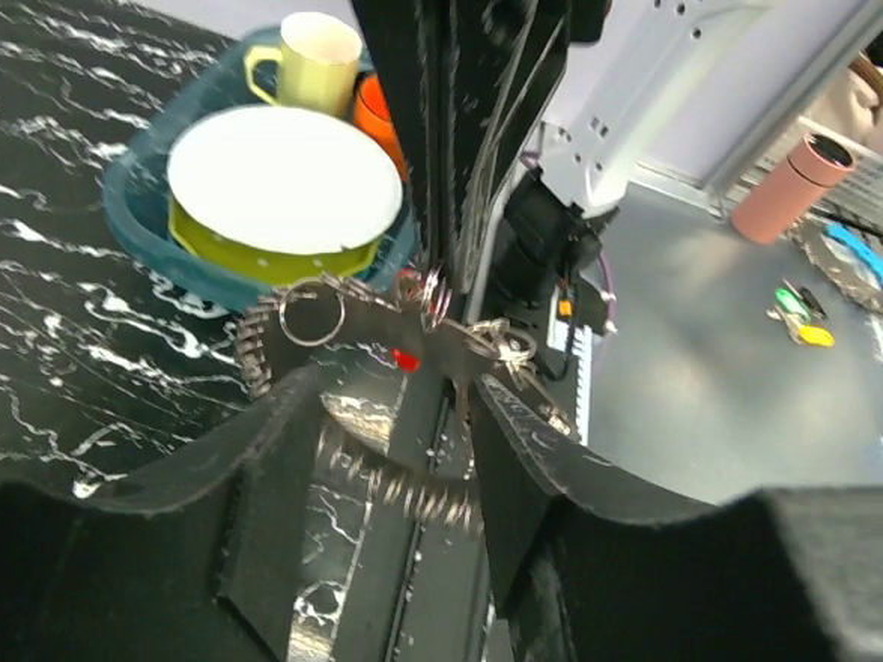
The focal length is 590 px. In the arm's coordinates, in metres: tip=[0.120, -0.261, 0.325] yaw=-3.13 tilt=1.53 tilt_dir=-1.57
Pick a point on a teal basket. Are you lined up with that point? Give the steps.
Teal basket: at (136, 194)
Going straight down, the gripper lands at: (292, 614)
Offset right in the picture ~ -0.170 m
Offset up in the picture ~ 0.287 m
Picture right, in the arm's axes = (cos(yaw), sin(yaw)) = (cos(-3.13), sin(-3.13)) = (-1.000, -0.012)
Picture up, in the arm's axes = (-sin(yaw), cos(yaw)) = (0.012, -1.000)
Move = offset right * picture right + offset up * picture up = -0.170 * (-1.000, -0.012) + 0.287 * (0.012, -1.000) = (0.173, -0.285) m
New position = tip + move = (0.120, -0.261) + (0.173, -0.285) = (0.293, -0.546) m
Length of the move = sqrt(0.173**2 + (-0.285)**2) = 0.333 m
Lined up (within 0.02 m)? 0.333 >= 0.02, so no
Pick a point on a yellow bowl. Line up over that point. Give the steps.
Yellow bowl: at (276, 270)
Going straight down, the gripper lands at: (292, 614)
Offset right in the picture ~ -0.048 m
Offset up in the picture ~ 0.244 m
Picture right, in the arm's axes = (cos(yaw), sin(yaw)) = (cos(-3.13), sin(-3.13)) = (-1.000, -0.012)
Picture up, in the arm's axes = (-sin(yaw), cos(yaw)) = (0.012, -1.000)
Move = offset right * picture right + offset up * picture up = -0.048 * (-1.000, -0.012) + 0.244 * (0.012, -1.000) = (0.051, -0.243) m
New position = tip + move = (0.120, -0.261) + (0.051, -0.243) = (0.171, -0.504) m
Length of the move = sqrt(0.051**2 + (-0.243)**2) = 0.248 m
Lined up to begin with (within 0.02 m)? 0.248 >= 0.02, so no
